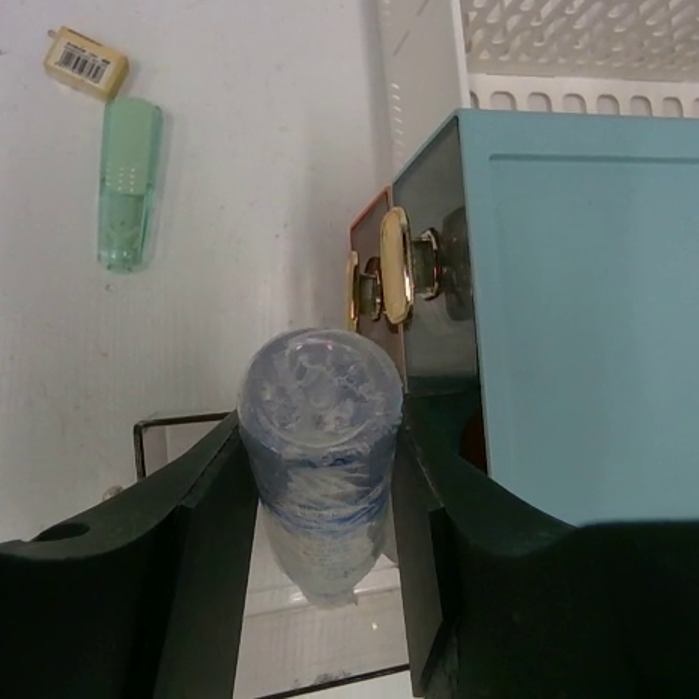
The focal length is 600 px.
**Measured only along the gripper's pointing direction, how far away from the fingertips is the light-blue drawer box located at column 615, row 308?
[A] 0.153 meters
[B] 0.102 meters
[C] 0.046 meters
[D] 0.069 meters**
C

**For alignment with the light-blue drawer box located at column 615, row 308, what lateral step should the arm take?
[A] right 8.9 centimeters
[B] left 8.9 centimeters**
A

